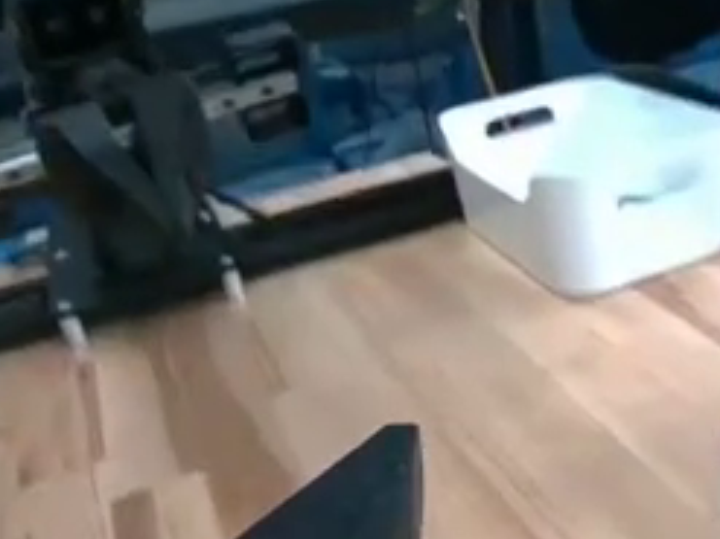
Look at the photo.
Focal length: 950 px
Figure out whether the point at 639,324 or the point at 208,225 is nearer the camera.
point at 639,324

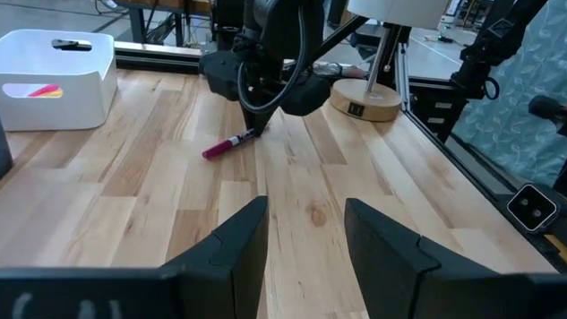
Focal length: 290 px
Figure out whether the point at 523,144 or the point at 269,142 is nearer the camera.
point at 269,142

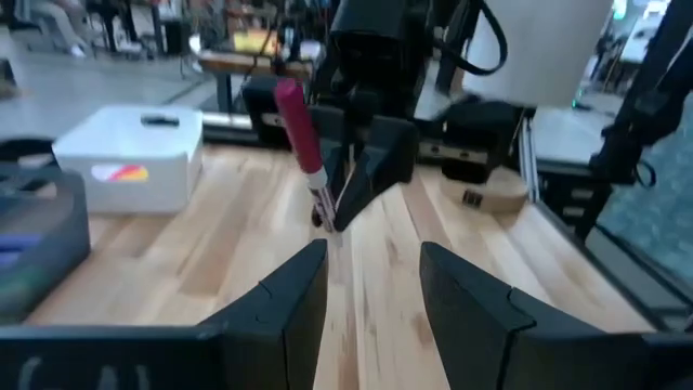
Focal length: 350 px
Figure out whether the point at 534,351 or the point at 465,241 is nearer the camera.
point at 534,351

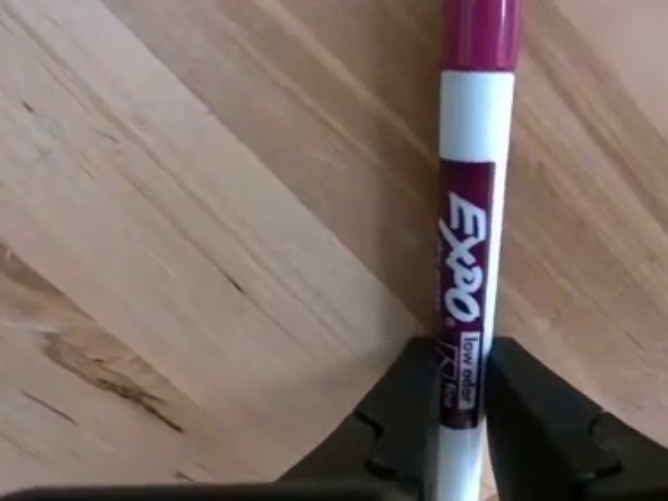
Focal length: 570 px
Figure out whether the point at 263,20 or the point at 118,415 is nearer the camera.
point at 263,20

